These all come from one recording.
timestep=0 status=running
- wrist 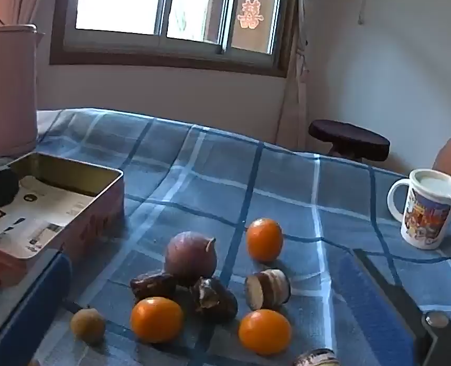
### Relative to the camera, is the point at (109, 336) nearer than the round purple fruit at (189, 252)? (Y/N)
Y

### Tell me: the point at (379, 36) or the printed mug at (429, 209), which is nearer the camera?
printed mug at (429, 209)

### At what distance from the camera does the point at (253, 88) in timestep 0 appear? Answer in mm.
2242

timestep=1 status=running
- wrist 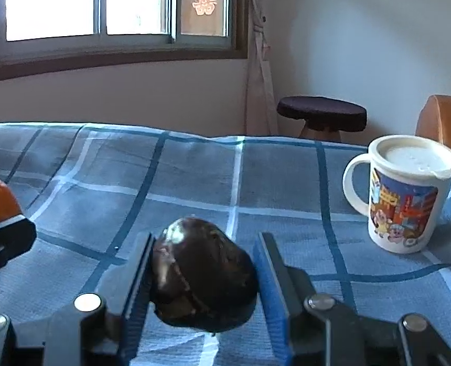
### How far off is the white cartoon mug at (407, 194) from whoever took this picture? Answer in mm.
255

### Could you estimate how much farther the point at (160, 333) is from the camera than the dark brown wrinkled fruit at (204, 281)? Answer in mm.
102

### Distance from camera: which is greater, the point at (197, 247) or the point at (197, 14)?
point at (197, 14)

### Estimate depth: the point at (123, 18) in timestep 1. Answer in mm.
1511

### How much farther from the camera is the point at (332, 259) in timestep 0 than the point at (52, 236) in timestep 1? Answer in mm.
77

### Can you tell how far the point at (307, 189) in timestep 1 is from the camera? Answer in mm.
369

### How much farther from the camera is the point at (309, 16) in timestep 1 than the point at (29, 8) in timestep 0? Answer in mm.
1381

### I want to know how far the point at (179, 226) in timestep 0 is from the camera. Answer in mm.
378

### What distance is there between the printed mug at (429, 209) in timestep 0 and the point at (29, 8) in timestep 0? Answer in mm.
1268

